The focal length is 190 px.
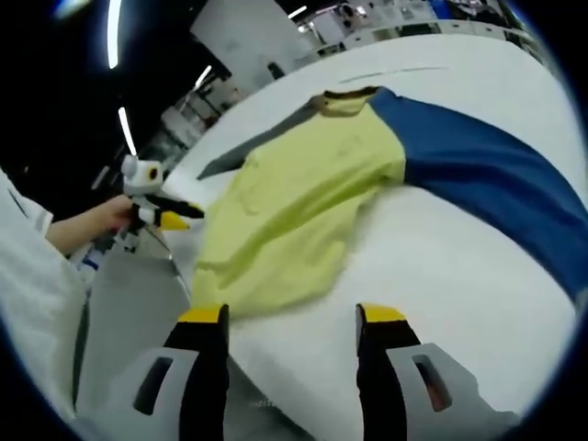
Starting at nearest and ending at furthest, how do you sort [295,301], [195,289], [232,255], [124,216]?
[295,301], [232,255], [195,289], [124,216]

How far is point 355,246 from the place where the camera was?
153 mm

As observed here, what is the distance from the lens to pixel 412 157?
0.140 metres

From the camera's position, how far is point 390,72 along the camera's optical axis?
302 millimetres

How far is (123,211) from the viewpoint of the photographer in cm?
28.6

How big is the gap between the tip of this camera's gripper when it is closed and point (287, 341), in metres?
0.045

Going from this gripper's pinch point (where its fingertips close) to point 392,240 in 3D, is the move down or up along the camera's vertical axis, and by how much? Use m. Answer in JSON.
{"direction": "up", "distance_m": 0.040}

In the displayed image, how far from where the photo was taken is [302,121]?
348 mm

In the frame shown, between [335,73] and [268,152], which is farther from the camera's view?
[335,73]

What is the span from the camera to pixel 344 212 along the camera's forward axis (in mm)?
155

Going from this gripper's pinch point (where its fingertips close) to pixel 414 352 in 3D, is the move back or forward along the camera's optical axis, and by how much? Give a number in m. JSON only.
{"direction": "back", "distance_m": 0.077}

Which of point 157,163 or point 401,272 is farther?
point 157,163

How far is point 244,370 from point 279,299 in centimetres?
8.1

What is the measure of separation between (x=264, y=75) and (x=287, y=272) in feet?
10.511

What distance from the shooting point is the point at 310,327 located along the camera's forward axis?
0.134m

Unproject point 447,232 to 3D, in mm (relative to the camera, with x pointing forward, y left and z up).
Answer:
(109, -114, -9)

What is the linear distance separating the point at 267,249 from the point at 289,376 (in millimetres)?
119

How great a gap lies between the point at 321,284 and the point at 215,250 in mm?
146

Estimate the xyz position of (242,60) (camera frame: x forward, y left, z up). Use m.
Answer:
(2.264, 0.784, 2.558)

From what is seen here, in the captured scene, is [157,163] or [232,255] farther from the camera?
[157,163]

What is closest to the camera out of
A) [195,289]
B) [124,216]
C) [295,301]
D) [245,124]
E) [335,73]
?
[295,301]

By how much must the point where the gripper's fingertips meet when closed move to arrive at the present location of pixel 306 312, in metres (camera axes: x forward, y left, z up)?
(0.016, -0.001, -0.018)

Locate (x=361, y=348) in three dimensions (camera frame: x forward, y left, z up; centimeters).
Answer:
(7.1, -3.2, -5.8)

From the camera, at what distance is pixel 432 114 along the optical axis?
163 millimetres

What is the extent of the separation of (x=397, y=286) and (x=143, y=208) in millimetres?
397

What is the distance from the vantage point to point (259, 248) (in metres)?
0.196

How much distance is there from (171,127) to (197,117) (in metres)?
0.789
